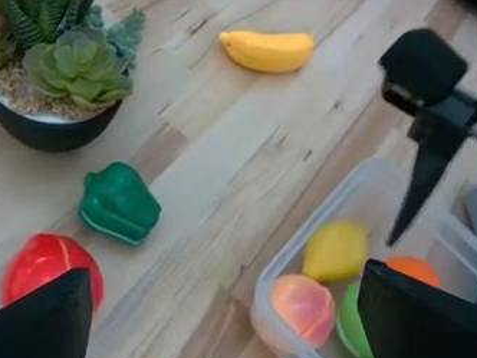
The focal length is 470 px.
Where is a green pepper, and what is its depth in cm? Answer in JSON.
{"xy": [119, 206], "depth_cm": 30.9}
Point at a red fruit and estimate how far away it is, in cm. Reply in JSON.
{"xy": [52, 255], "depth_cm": 27.4}
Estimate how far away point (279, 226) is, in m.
0.38
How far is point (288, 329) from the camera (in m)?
0.27
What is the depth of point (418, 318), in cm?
8.2
